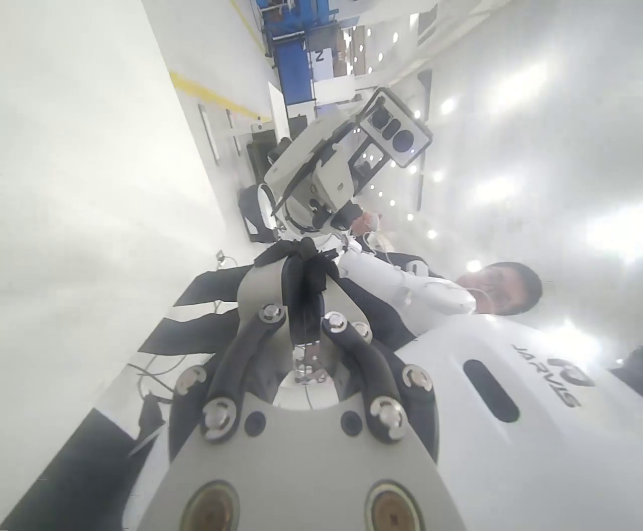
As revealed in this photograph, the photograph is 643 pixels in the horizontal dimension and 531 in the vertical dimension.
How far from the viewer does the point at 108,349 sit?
1.037ft

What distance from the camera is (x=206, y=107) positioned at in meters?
2.03

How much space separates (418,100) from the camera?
5612 millimetres

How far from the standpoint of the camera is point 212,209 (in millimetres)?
662

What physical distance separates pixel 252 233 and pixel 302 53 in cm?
467.0

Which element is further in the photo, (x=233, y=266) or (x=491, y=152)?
(x=491, y=152)

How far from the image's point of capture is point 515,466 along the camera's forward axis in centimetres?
19.6

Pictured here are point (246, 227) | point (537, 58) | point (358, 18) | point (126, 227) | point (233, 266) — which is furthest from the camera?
point (358, 18)

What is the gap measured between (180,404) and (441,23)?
23.693ft

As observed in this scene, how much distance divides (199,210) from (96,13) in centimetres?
35.5

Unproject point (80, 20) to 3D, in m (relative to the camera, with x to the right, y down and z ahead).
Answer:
(-0.344, -0.365, 0.336)

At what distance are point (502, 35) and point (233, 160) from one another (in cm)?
544.7

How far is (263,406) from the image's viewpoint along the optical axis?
6.4 cm

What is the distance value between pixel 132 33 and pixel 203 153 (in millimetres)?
1657

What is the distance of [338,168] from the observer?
0.13m

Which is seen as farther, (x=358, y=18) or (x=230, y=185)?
(x=358, y=18)

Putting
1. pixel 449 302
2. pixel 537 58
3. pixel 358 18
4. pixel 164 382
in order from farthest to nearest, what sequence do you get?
pixel 358 18 → pixel 537 58 → pixel 164 382 → pixel 449 302

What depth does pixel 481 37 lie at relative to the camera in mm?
4313

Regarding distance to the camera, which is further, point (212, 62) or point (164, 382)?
point (212, 62)

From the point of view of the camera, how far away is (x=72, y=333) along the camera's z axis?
277 millimetres

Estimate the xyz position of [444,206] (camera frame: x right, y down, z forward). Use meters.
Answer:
(3.264, -1.367, 5.389)

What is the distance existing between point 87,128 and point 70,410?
37.7cm

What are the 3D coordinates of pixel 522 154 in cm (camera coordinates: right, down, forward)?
(381.8, -196.4, 401.5)
